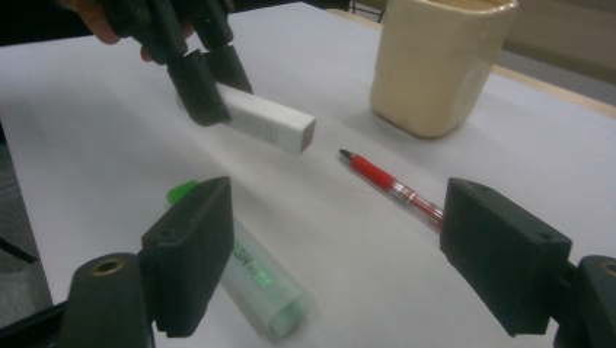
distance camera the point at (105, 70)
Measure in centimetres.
36.2
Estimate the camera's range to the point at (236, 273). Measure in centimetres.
16.9
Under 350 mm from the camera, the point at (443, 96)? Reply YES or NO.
YES
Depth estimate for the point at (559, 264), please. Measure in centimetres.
6.5
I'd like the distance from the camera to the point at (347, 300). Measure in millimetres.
175
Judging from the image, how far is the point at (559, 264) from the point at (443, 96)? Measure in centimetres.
21.8
